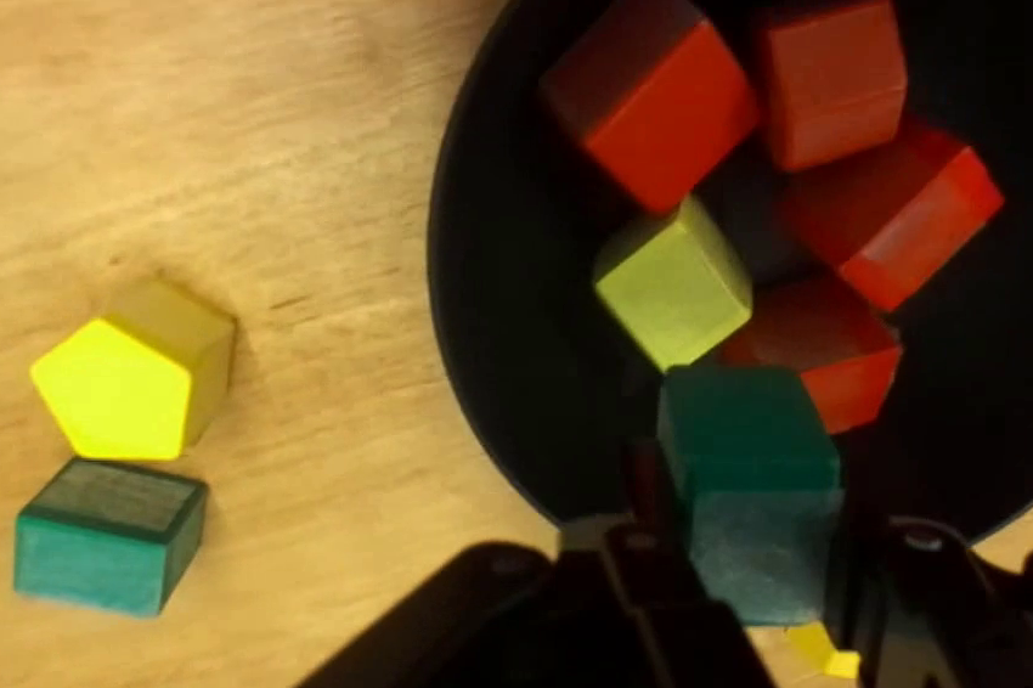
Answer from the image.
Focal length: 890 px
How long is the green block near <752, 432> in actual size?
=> 4.9cm
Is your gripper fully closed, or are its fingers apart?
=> Its fingers are apart, with a green block between them.
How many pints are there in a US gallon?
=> Eight pints
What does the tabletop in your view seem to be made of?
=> It seems to be made of light-coloured wood with a visible grain.
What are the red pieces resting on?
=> They are on a round black plate or shallow dish.
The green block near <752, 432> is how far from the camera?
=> 15.1cm
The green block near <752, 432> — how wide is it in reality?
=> 2.6cm
